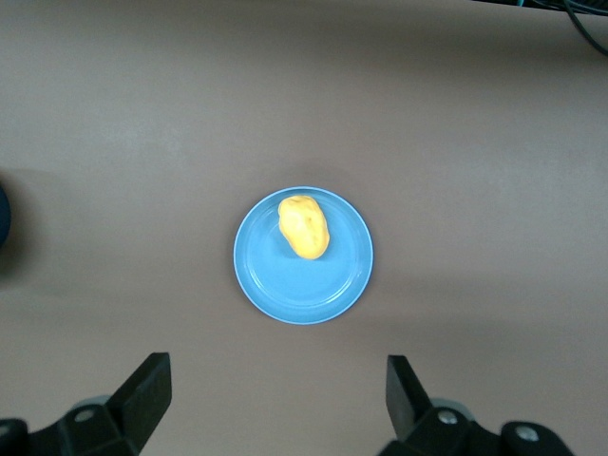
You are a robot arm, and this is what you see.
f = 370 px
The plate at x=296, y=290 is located 38 centimeters from the end effector's fingertips.
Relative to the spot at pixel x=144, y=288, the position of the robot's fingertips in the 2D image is lower.
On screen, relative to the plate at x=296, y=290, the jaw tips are lower.
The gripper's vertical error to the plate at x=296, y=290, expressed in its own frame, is 7 centimeters down.
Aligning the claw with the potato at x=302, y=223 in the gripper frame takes 1 centimeter right and 3 centimeters up.
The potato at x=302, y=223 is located 33 centimeters from the end effector's fingertips.
